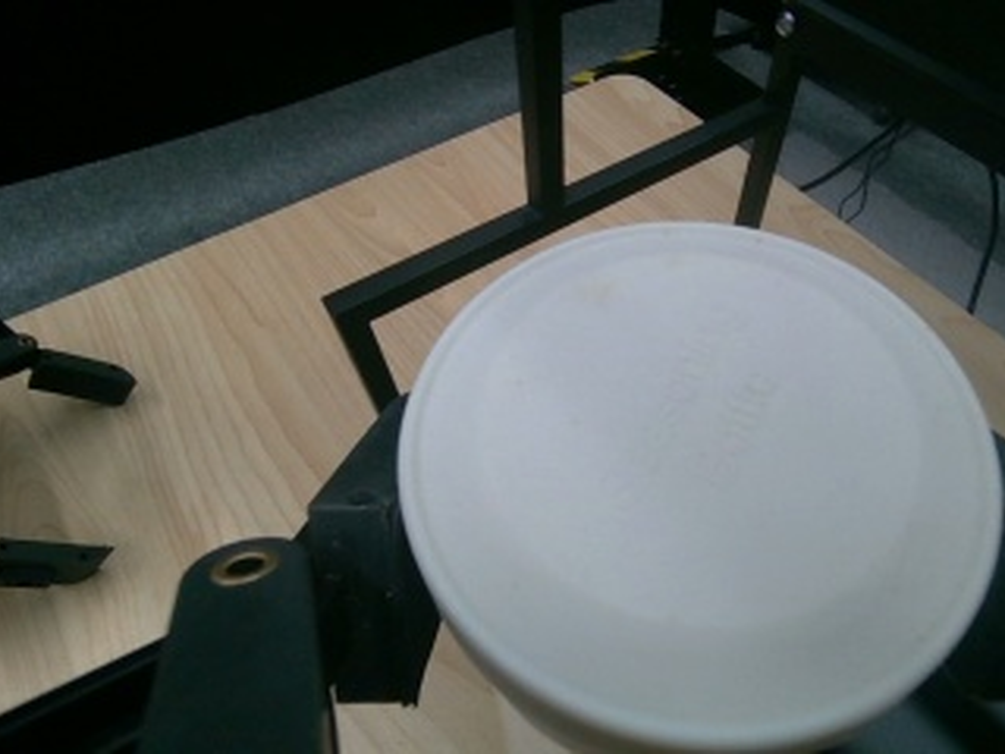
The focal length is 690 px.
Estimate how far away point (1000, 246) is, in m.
1.418
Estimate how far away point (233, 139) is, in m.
1.547
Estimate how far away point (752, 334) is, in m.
0.082
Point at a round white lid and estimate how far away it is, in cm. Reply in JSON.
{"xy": [701, 472], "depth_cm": 7.2}
